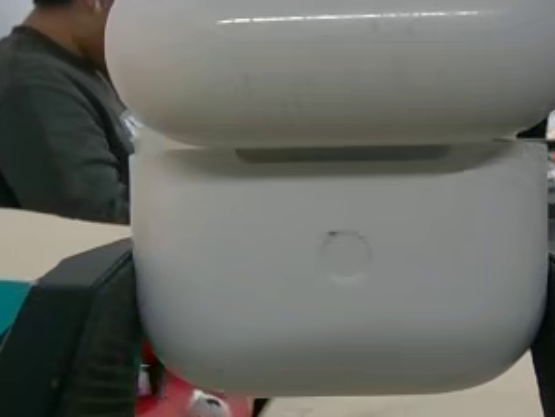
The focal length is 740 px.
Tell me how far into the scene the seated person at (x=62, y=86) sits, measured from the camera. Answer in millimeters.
944 millimeters
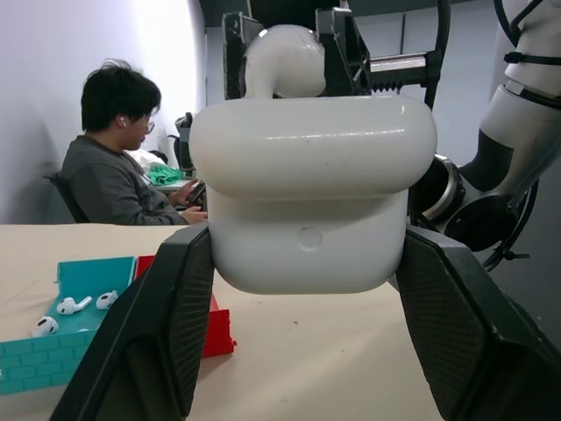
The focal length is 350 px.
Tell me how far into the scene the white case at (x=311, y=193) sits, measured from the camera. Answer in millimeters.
76 millimeters
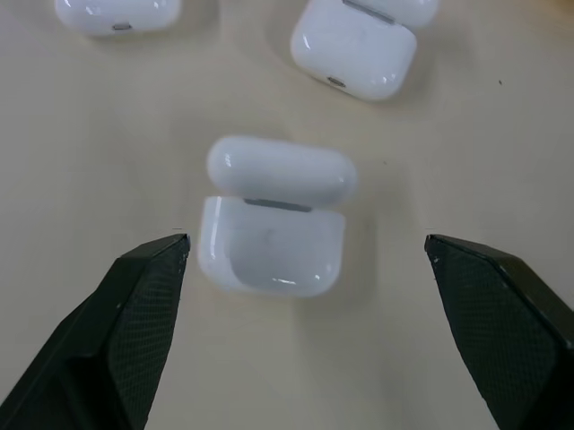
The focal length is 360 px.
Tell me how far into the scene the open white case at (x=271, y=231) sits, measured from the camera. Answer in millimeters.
126 millimeters
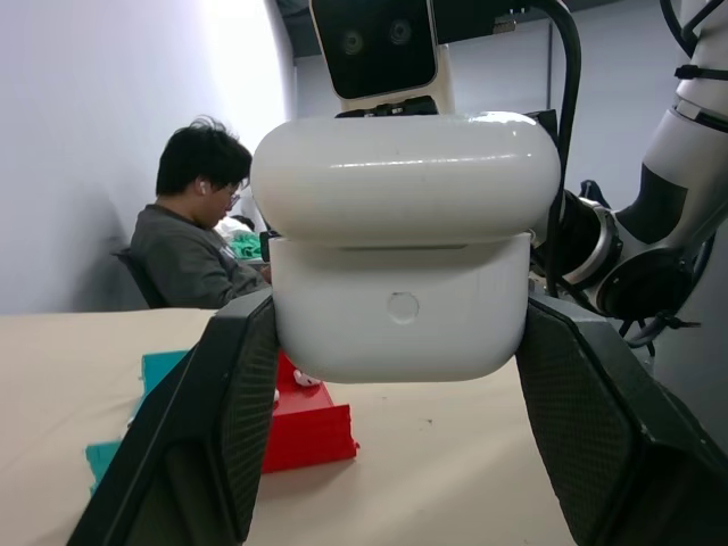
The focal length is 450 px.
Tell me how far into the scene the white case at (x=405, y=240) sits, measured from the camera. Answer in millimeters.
79 millimeters
